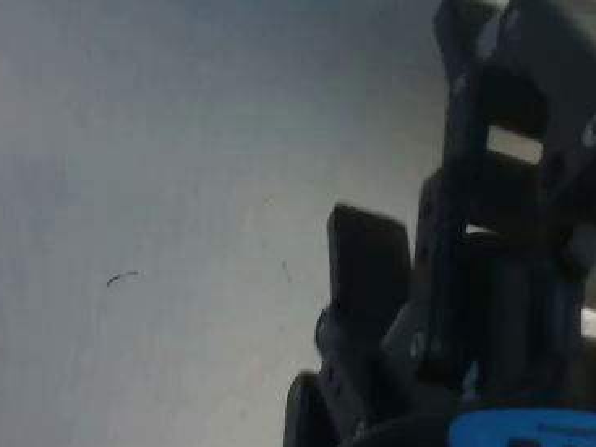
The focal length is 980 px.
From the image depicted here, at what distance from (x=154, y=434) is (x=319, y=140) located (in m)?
0.166

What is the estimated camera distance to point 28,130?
458 mm

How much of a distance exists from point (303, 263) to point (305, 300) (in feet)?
0.060

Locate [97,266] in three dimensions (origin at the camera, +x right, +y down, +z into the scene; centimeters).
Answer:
(-9.6, 2.1, 46.9)

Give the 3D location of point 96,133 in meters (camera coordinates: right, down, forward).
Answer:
(-0.094, -0.042, 0.460)

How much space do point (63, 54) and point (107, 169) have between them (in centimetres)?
5.5

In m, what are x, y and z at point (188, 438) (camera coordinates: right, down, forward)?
(-0.054, 0.107, 0.484)

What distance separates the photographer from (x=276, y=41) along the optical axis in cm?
45.6

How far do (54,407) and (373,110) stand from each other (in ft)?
0.692

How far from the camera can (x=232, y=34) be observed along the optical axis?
1.492ft

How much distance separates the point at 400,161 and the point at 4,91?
186mm

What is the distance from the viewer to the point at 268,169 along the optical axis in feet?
1.526

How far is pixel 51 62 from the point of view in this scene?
17.86 inches

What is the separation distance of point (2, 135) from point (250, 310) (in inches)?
5.56

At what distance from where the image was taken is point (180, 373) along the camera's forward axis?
1.570 feet

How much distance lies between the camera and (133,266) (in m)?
0.470

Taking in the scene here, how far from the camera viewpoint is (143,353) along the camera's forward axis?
18.75 inches

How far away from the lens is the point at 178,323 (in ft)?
1.558
